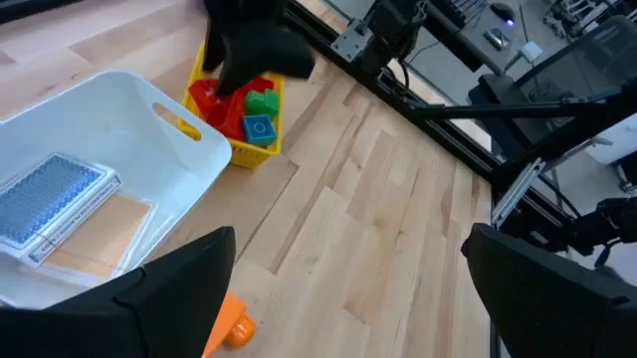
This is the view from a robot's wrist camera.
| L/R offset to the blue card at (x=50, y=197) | Left 0.227 meters |
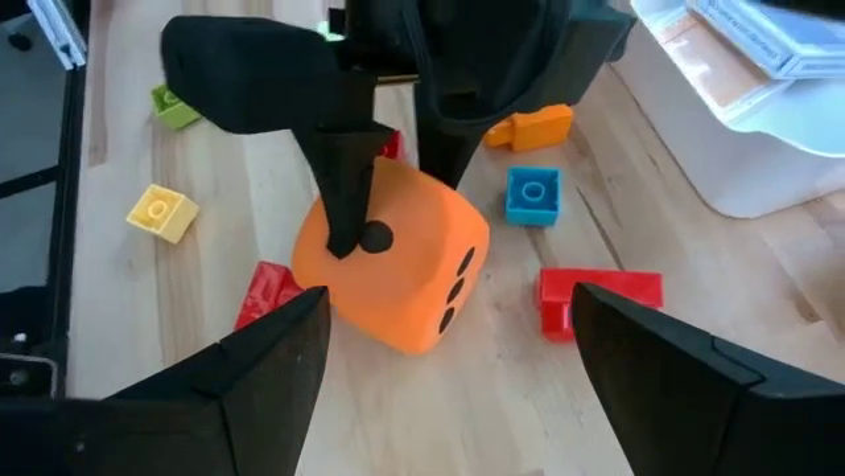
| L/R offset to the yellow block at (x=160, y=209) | Left 0.197 meters |
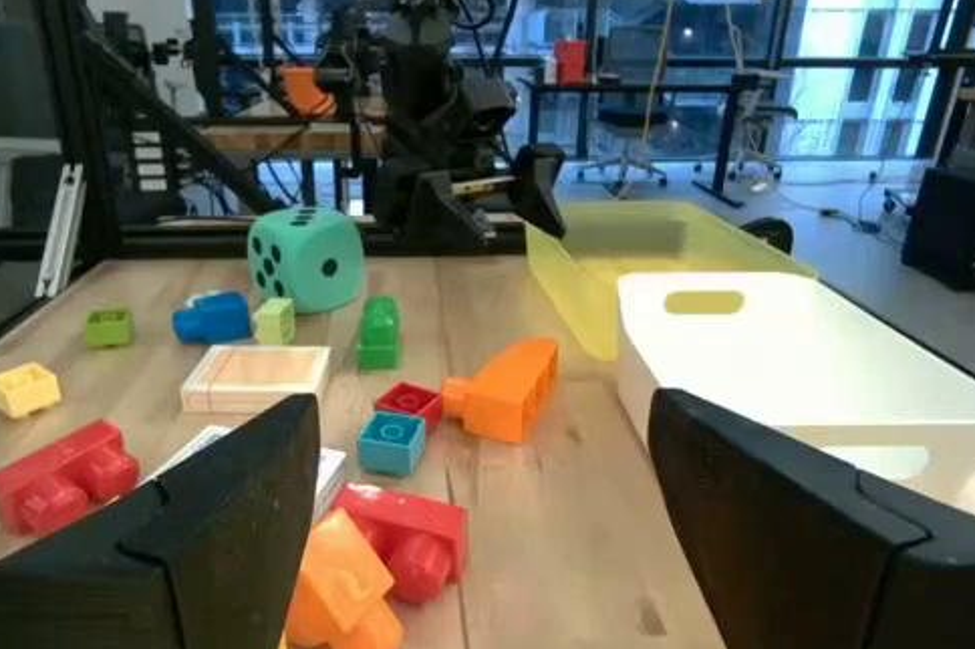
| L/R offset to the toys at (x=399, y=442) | Left 0.033 meters |
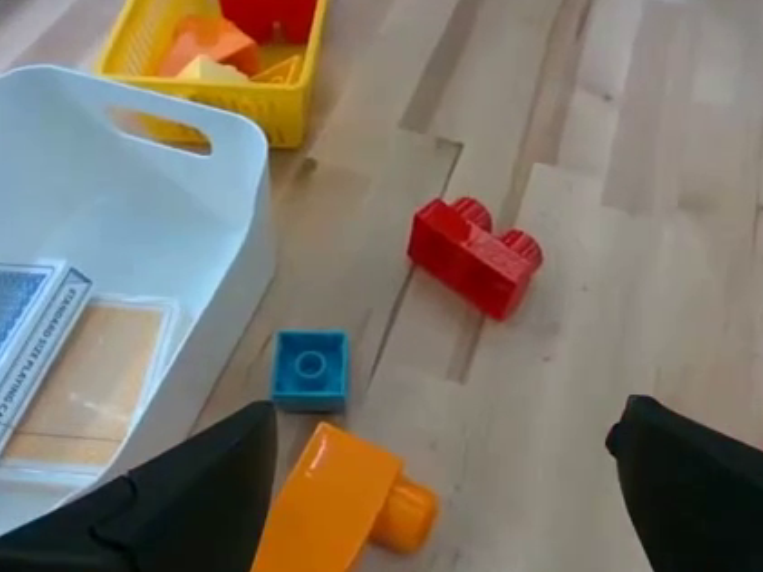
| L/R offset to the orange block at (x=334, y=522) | Left 0.033 meters |
